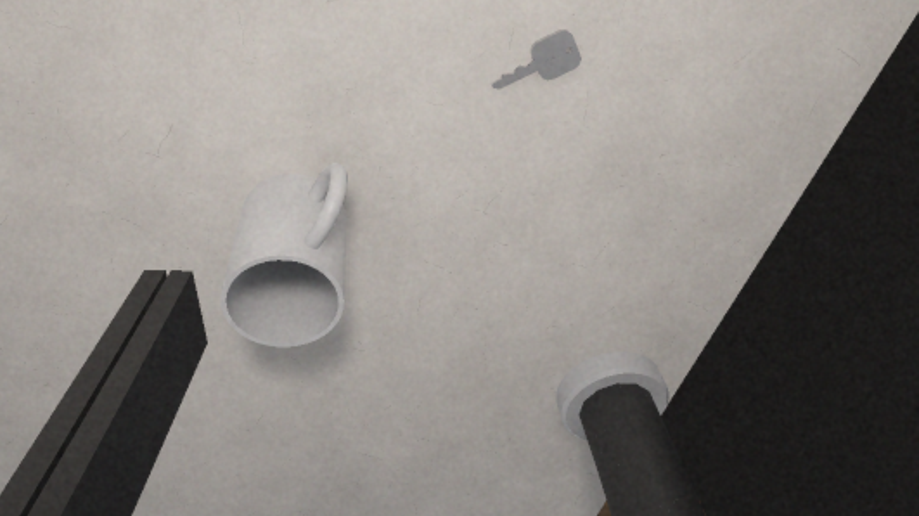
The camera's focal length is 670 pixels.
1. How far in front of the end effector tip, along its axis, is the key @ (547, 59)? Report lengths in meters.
0.301 meters
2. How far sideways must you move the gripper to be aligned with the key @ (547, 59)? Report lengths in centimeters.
10.3 centimeters right
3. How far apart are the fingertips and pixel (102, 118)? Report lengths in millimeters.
331 millimeters
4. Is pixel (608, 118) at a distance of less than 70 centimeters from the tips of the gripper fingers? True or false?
true
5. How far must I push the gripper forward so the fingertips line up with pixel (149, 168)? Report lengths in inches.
10.9 inches
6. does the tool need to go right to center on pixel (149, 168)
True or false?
false
